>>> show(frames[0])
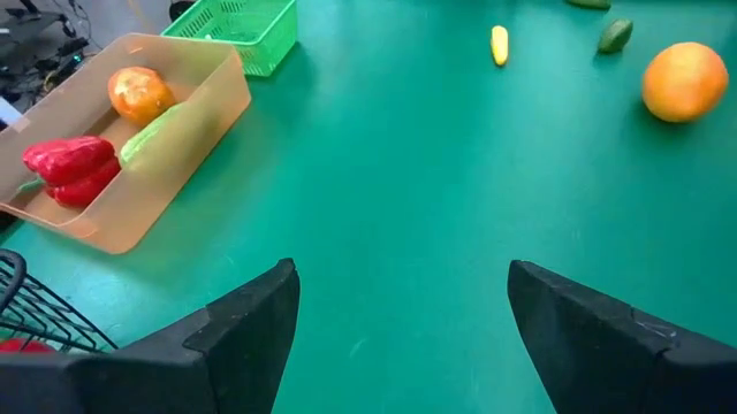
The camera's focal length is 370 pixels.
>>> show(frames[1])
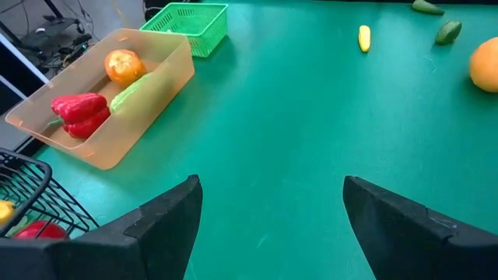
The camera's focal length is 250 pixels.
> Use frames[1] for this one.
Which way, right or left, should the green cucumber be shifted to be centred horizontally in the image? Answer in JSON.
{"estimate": "left"}
